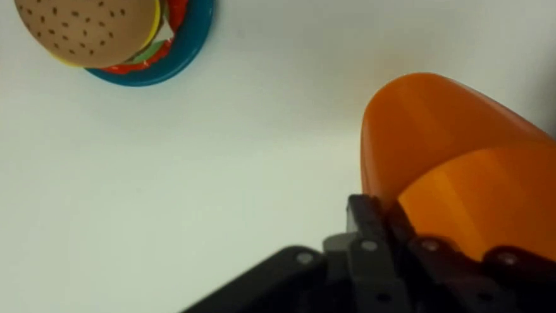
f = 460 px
The blue dish @ (199,0) sits 25.1 centimeters from the camera.
With the spot at pixel (512,212) set to zero depth, the spot at pixel (262,131) sits at 9.8 centimeters.
In this image, the depth of the spot at pixel (301,7) is roughly 25.6 centimeters.
In this photo, of the spot at pixel (405,236) and the spot at pixel (203,70), the more distant one is the spot at pixel (203,70).
The camera sees the spot at pixel (312,176) at a depth of 28.7 centimeters.
